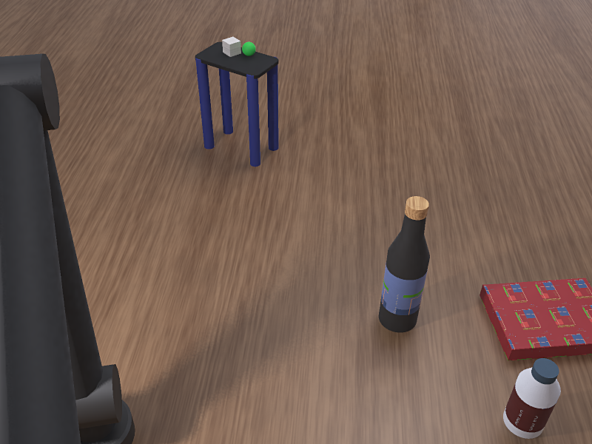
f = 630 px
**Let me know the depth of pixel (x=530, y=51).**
~172.2 cm

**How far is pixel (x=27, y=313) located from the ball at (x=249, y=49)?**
~89.7 cm

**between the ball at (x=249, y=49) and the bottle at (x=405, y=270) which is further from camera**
The ball

